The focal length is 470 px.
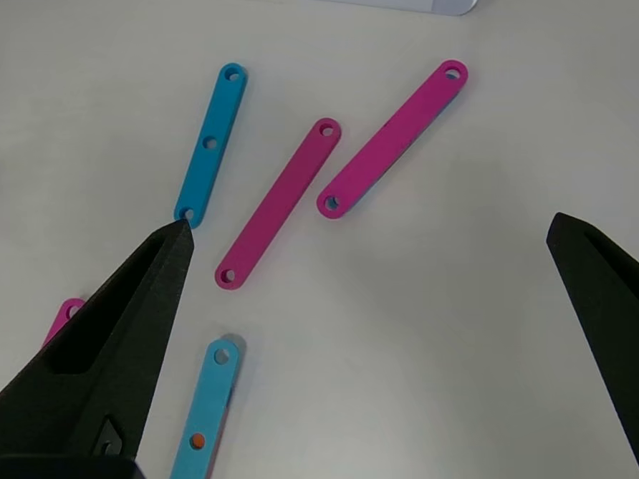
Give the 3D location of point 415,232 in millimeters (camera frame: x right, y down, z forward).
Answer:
(59, -4, 285)

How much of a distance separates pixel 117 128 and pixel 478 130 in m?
0.25

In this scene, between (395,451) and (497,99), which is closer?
(395,451)

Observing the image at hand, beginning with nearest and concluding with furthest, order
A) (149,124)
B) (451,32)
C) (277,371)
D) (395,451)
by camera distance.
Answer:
(395,451) → (277,371) → (451,32) → (149,124)

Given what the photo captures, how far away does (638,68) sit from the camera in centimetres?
28.6

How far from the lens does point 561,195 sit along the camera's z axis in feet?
0.91

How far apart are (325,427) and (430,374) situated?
0.223ft

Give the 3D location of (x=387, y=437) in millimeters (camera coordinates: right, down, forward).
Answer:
(39, 112, 260)

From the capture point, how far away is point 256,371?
0.28m

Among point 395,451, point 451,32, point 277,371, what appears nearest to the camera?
point 395,451

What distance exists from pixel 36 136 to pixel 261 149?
0.17 meters

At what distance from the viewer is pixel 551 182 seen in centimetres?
27.9

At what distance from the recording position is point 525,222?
0.28m

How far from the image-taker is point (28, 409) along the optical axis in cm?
7.3

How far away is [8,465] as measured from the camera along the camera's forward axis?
0.06 meters

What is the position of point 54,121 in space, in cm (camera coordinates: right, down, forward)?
(-19.2, -8.5, 34.5)

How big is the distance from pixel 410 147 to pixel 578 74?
0.12m

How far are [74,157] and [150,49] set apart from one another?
95 millimetres

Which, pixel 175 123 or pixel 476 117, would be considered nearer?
pixel 476 117

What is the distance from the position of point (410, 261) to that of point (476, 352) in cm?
6.5

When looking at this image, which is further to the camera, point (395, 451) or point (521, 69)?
point (521, 69)

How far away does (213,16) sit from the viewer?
0.34 meters

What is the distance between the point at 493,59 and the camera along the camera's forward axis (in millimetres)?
302
